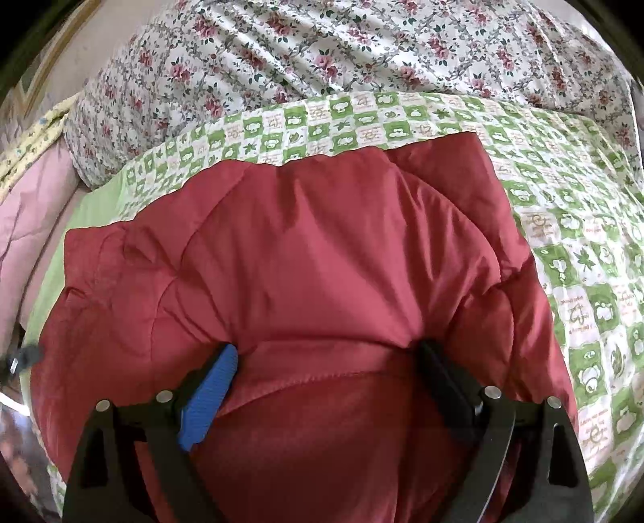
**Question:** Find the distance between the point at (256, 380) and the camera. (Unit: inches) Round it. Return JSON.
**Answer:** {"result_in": 4}

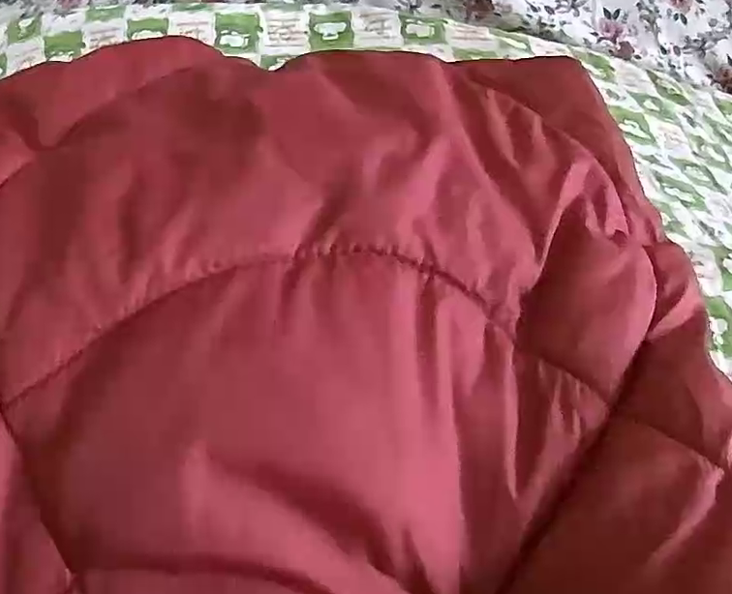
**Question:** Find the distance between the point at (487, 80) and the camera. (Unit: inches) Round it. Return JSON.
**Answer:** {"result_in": 8}

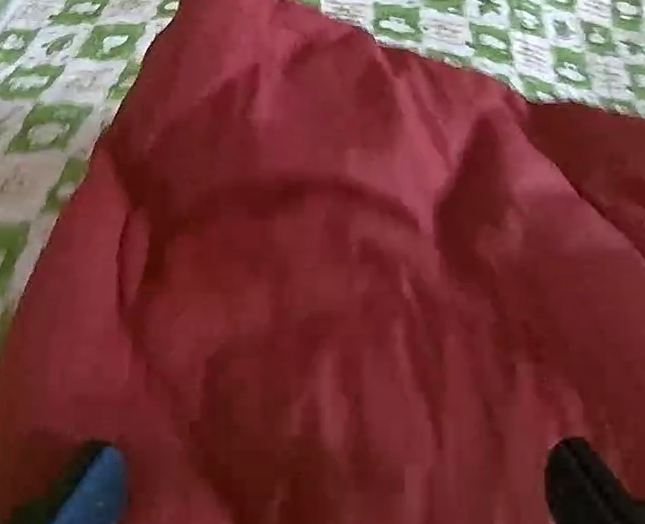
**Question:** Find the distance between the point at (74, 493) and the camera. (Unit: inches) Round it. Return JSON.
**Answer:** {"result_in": 3}

